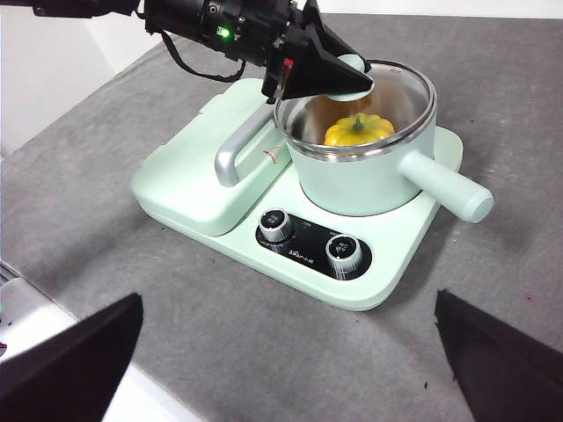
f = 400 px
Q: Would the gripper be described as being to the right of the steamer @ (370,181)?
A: no
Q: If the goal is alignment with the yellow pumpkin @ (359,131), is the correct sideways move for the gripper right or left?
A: right
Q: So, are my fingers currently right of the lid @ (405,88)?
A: no
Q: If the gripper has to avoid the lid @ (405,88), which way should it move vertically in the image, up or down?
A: down
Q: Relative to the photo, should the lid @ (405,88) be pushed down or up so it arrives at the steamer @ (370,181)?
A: down
